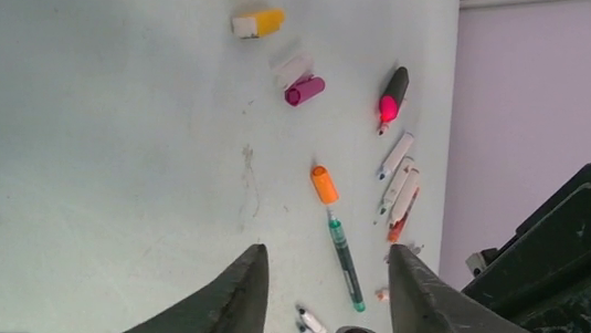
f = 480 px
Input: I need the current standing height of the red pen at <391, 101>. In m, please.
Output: It's 0.016m tall.
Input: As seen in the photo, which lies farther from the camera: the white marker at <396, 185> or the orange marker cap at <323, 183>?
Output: The white marker is further.
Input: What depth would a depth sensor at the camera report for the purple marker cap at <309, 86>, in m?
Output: Its depth is about 0.314m.
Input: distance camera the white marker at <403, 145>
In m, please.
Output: It's roughly 0.540m from the lens.
